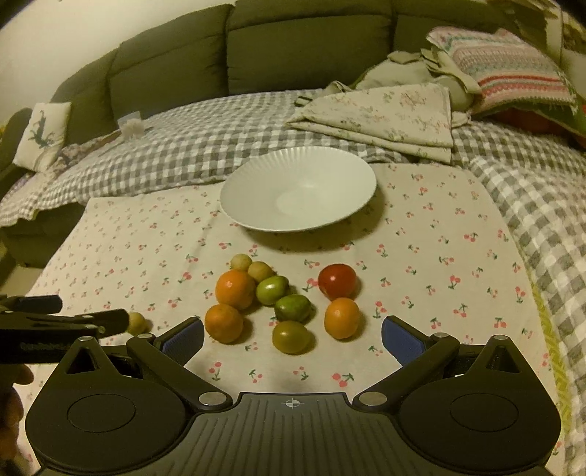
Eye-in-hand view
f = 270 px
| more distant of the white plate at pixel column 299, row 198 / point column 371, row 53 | point column 371, row 53 |
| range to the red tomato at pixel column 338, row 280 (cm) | 25 |
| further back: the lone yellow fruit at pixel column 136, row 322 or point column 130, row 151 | point column 130, row 151 |
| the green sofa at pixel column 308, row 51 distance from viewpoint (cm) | 70 |
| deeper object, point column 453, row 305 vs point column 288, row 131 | point column 288, row 131 |
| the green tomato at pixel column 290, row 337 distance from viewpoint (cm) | 22 |
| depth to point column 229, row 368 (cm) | 23 |
